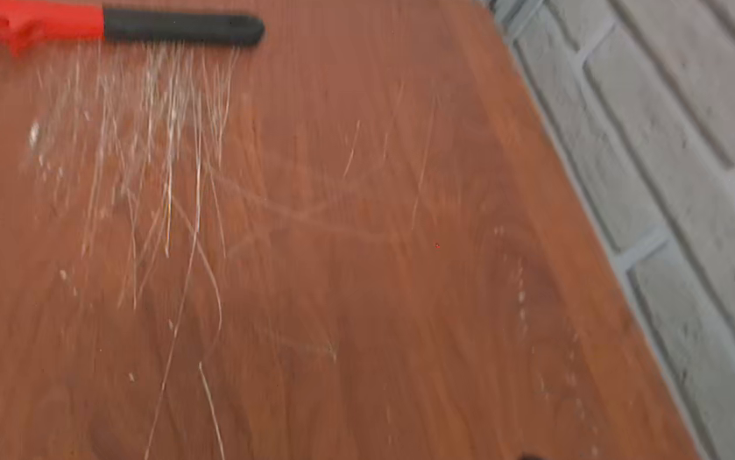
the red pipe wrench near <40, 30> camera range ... 29.7 cm.
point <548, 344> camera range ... 34.8 cm.
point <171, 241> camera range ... 27.7 cm.
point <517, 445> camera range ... 30.9 cm.
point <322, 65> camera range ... 39.5 cm.
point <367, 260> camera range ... 32.5 cm.
